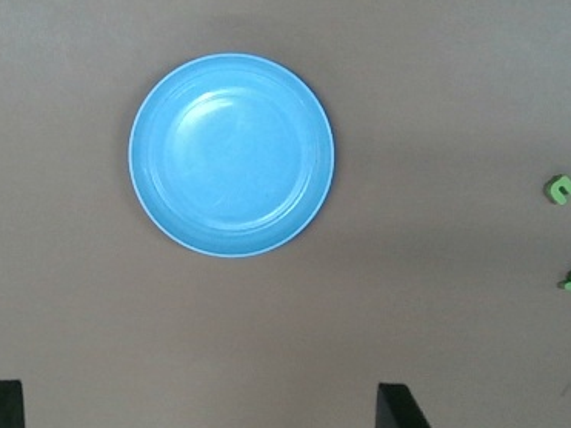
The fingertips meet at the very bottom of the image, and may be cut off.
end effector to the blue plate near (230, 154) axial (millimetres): 442
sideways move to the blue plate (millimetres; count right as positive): 2
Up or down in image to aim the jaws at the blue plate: up
